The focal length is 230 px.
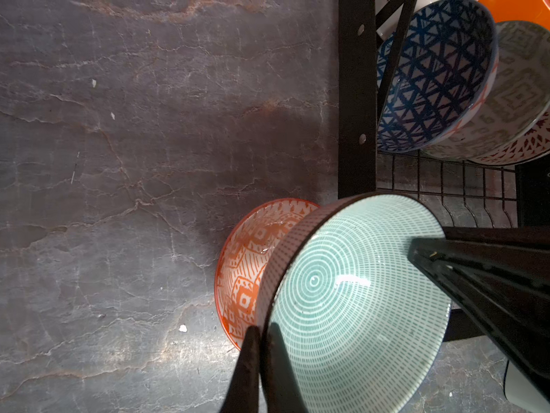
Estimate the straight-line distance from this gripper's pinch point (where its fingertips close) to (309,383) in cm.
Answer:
6.0

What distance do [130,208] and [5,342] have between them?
12.2 centimetres

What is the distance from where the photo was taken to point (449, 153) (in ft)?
0.849

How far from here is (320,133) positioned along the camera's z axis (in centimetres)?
25.9

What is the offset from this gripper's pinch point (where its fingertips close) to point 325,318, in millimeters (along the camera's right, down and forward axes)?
(38, 17, 57)

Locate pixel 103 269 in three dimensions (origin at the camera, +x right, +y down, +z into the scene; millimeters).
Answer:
(-141, 48, 182)

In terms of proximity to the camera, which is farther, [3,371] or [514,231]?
[3,371]

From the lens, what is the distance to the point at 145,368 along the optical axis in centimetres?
18.8

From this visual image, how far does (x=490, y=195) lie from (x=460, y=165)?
61 millimetres

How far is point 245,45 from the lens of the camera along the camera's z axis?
236 mm

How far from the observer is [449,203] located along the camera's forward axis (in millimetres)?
289

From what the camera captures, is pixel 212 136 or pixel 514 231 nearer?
pixel 514 231

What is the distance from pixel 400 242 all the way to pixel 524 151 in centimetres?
26.5

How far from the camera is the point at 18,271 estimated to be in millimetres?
164

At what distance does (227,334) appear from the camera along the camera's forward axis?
15.8cm

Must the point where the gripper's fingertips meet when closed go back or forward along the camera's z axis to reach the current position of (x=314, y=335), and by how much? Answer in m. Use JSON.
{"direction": "forward", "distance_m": 0.052}

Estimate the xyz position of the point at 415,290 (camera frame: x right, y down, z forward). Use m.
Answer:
(0.082, 0.046, 0.142)

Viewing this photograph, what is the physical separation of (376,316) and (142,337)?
18.3cm

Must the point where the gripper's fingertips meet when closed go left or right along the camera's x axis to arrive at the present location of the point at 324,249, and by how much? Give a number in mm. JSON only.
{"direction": "right", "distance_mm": 36}

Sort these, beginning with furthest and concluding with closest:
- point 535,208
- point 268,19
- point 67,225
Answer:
1. point 535,208
2. point 268,19
3. point 67,225

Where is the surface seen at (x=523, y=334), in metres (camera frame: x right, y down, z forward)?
(0.113, 0.055, 0.113)

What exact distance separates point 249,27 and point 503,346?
0.973 feet

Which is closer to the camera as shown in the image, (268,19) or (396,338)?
(396,338)

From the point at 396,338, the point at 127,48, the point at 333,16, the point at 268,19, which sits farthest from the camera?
the point at 333,16

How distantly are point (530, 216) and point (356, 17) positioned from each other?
1.070ft

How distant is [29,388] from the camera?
162 mm

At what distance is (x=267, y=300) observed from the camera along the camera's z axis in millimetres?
86
